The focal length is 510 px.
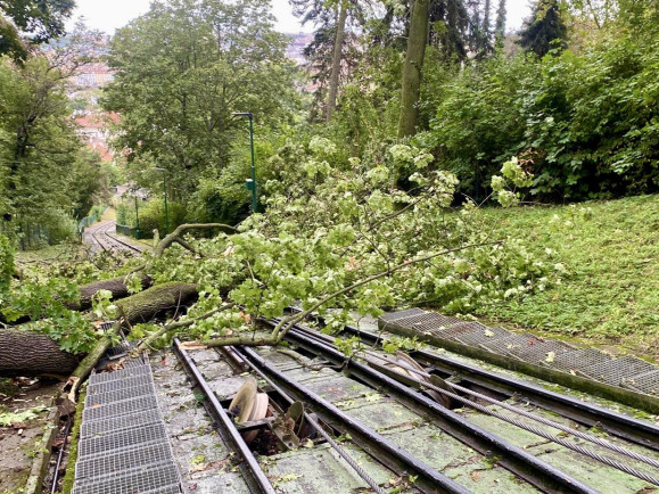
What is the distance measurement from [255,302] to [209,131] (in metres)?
34.2

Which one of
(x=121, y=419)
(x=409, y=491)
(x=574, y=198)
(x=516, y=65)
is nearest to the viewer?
(x=409, y=491)

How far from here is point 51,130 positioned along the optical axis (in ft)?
110

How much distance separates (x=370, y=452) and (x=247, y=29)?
41263 millimetres

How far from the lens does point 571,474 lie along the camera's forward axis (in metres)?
3.82

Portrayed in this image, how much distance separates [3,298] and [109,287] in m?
4.03

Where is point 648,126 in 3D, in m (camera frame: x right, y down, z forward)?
(6.15, -2.32, 9.88)

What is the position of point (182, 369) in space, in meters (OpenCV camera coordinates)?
(-2.15, 1.79, 7.43)

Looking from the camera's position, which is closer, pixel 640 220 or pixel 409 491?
pixel 409 491

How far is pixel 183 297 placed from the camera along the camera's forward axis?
34.5 feet

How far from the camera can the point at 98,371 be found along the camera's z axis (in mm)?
7352

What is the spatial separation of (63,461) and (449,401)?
12.7ft

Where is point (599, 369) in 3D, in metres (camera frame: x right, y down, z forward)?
(2.75, 1.25, 5.21)

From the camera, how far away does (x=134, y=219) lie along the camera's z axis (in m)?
52.9

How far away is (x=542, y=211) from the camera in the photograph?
12.0 meters

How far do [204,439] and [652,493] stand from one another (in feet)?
12.2

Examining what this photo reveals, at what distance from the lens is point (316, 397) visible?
18.1ft

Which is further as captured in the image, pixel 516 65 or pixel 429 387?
pixel 516 65

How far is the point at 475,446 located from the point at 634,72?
413 inches

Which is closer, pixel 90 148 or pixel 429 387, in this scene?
pixel 429 387

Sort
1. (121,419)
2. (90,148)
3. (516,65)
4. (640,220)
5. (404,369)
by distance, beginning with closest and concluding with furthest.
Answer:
(121,419) → (404,369) → (640,220) → (516,65) → (90,148)

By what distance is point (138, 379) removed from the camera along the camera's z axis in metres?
6.35

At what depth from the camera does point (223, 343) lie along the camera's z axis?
21.8 feet
